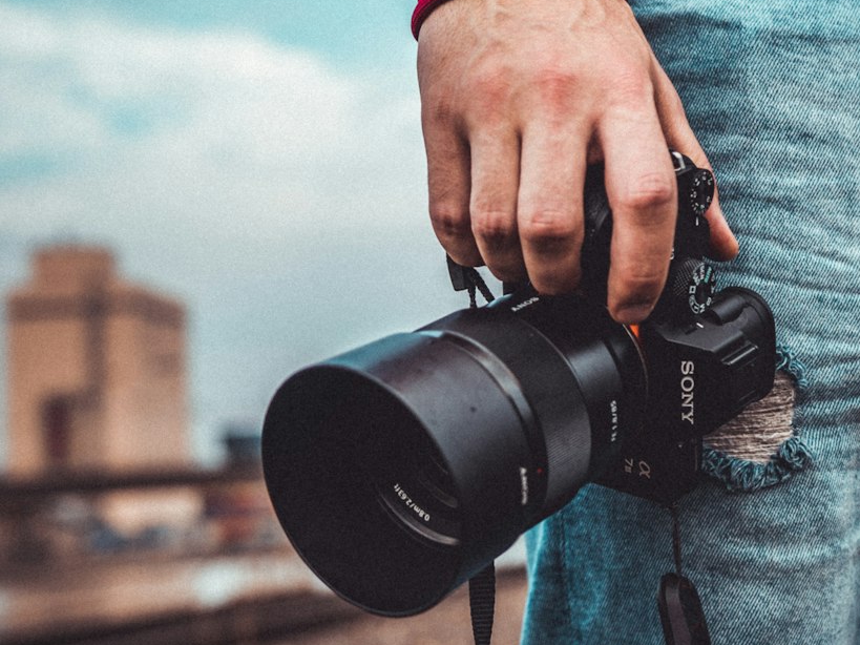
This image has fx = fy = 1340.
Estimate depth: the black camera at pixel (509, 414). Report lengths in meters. 0.508 m
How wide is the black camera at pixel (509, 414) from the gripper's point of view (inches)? 4.2 in
